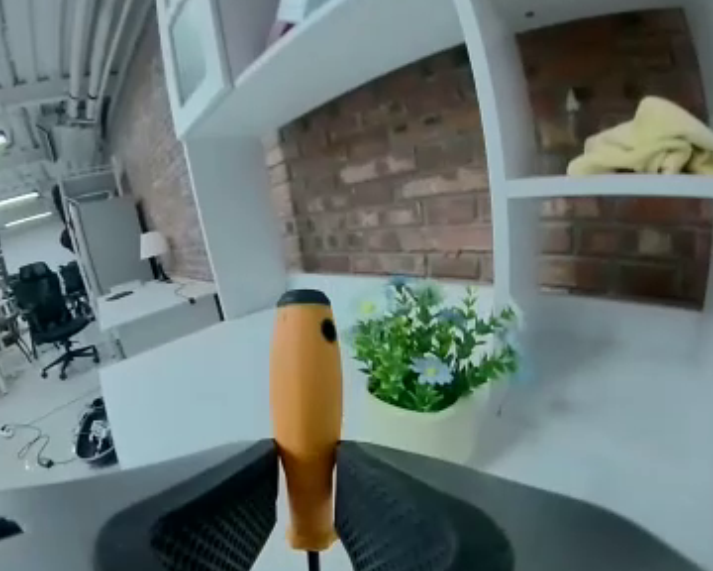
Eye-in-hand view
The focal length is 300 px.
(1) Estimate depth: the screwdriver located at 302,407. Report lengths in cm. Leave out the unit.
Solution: 10.1
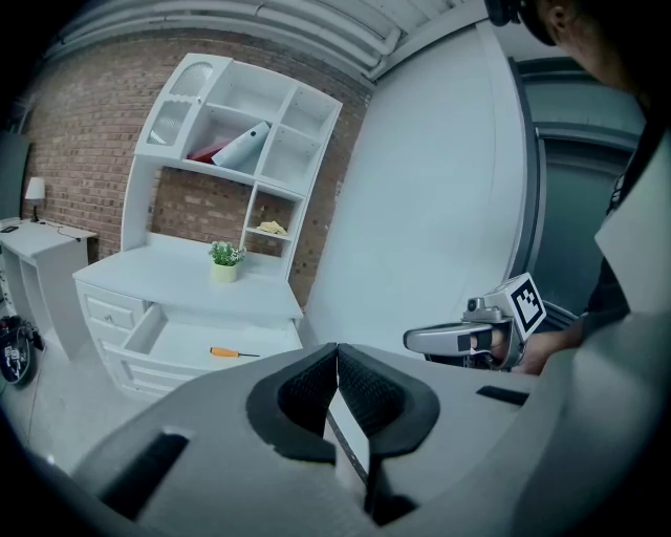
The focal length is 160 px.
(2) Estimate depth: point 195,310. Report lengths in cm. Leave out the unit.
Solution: 47.4
